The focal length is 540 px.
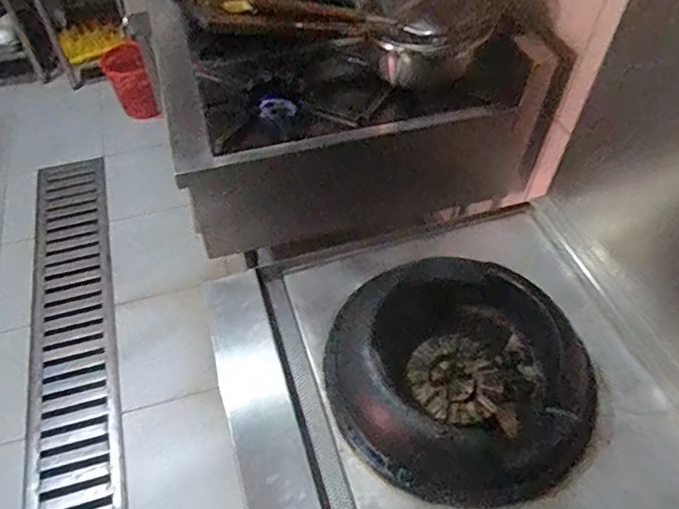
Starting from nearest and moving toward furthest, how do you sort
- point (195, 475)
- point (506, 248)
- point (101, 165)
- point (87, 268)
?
1. point (506, 248)
2. point (195, 475)
3. point (87, 268)
4. point (101, 165)

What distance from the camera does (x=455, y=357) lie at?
3.087 ft

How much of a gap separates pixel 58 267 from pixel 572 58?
167.8cm

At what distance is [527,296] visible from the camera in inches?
36.48

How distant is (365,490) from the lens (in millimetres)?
773

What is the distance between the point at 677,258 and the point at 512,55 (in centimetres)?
46.9

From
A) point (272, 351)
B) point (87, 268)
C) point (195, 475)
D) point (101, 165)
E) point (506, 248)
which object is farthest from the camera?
point (101, 165)

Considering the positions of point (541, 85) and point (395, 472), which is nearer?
point (395, 472)

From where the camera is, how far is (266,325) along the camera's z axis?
911 mm

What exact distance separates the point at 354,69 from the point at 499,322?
23.28 inches

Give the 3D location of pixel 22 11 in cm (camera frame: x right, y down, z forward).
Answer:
(-128.7, -98.6, 212.7)

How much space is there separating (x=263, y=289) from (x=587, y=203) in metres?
0.634

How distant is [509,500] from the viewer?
75.3 centimetres

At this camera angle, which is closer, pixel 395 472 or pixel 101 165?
pixel 395 472

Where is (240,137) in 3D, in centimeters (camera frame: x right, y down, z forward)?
(-20.1, -23.4, 107.7)

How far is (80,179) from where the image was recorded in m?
2.115

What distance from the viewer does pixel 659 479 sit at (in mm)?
786

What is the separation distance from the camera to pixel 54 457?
1.450m

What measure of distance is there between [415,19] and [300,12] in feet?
0.772

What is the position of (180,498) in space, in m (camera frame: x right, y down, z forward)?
(-0.425, 0.649, 1.400)

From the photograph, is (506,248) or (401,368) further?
(506,248)

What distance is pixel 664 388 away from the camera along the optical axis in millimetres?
859

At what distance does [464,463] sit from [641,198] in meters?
0.594
